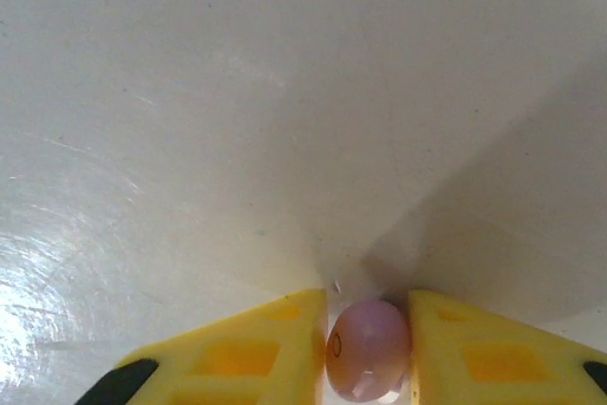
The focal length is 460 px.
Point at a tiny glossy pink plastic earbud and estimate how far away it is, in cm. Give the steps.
Position in the image: (366, 344)
Opposite edges: (366, 402), (370, 298)
Span in the image = √((370 - 366)² + (402 - 298)²) = 104 px
Physical span ≈ 1.9 cm
Distance = focal length × physical span / span in the image = 460 × 1.9 / 104 = 8.4 cm
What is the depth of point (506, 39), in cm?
6.0
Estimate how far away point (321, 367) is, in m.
0.09
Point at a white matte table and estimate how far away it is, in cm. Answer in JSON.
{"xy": [341, 39], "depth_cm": 6.4}
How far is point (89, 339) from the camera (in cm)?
11.9
